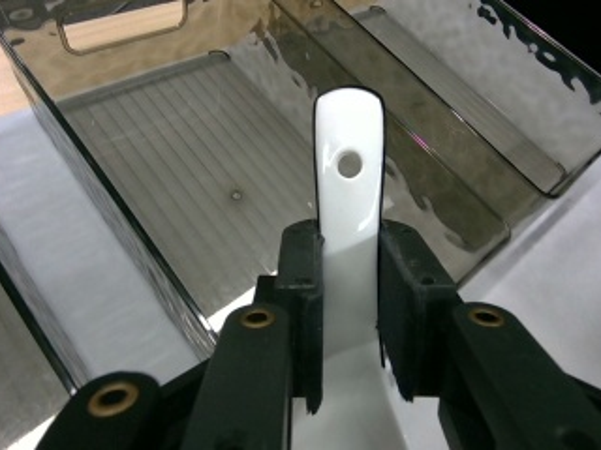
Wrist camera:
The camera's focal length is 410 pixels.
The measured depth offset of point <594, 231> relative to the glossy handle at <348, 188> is twenty-four centimetres.
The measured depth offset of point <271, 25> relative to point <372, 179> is nineteen centimetres.
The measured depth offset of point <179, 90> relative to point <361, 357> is twenty-two centimetres.
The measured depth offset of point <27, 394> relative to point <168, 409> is thirteen centimetres.
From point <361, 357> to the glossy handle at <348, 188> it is four centimetres.
